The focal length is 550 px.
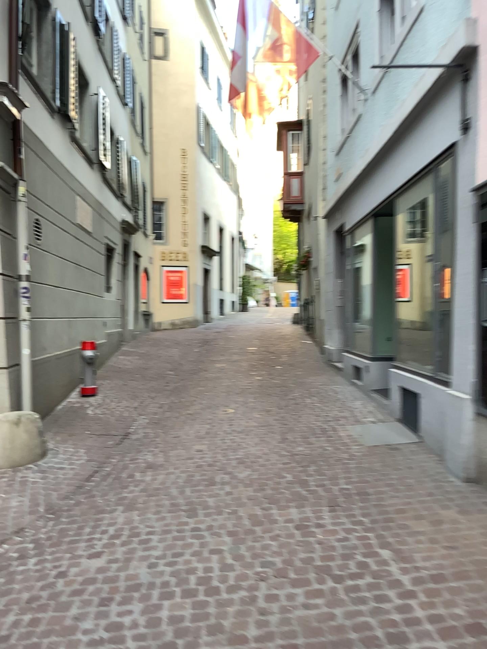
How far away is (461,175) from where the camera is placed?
4.03 meters

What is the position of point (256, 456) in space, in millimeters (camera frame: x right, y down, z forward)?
(118, 1200, 4703)

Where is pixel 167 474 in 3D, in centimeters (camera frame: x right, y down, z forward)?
(-62, 129, 448)

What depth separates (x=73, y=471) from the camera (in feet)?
15.3

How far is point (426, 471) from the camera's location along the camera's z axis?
4.02 meters

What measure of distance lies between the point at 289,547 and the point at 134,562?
34.2 inches

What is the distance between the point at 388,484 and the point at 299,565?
1.25 metres

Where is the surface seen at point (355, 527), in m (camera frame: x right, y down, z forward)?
(0.66, 1.24, 3.21)

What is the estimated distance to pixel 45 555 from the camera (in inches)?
128

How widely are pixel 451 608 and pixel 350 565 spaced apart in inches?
21.6

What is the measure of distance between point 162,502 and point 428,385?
2.33m

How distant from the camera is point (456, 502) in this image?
349 cm

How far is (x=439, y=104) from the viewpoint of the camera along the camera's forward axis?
453 centimetres

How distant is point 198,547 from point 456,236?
2.83 m

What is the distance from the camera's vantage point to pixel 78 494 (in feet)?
13.7

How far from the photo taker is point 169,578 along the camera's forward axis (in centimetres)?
285

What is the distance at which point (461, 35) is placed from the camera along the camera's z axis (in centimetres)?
400
